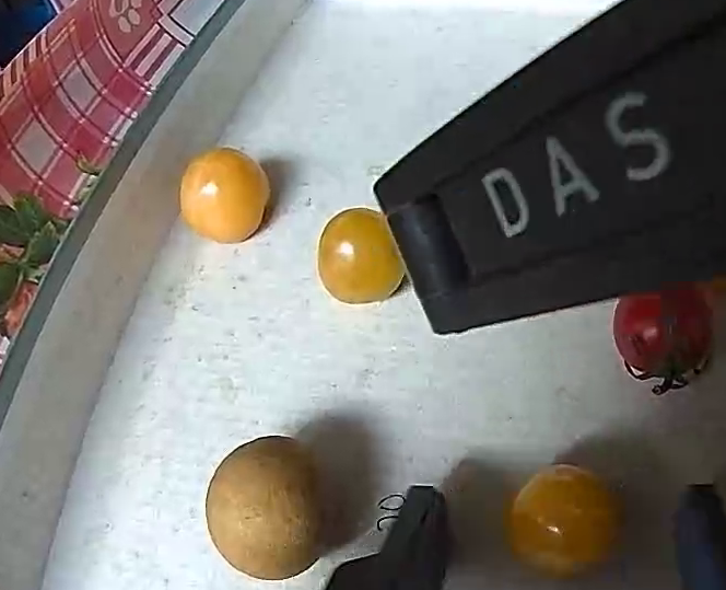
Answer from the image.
What depth does the camera see pixel (56,36) at, in mm?

184mm

What's the camera depth reading for pixel (2,383), in mm?

133mm

Has pixel (273,287) got more than 370mm of space between it and the camera?

No

How far back from the lens is pixel (96,588), in mm?

135mm

what is distance of pixel (507,35) to the camera
In mm, please.

225mm

What's the depth to pixel (249,518), in mm?

114mm

Tell me if pixel (477,280) is beyond 30mm from the camera.

Yes

Pixel (56,36) is how far from pixel (249,518), in mm?

157mm

